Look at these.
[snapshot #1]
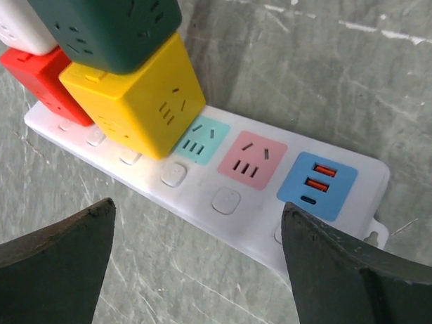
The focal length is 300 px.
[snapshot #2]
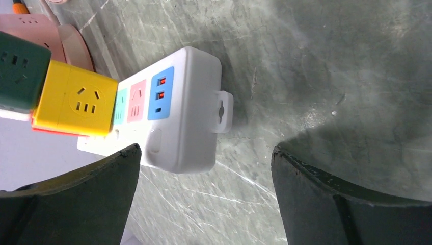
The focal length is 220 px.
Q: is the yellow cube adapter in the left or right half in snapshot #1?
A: left
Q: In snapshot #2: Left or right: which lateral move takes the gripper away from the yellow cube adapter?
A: right
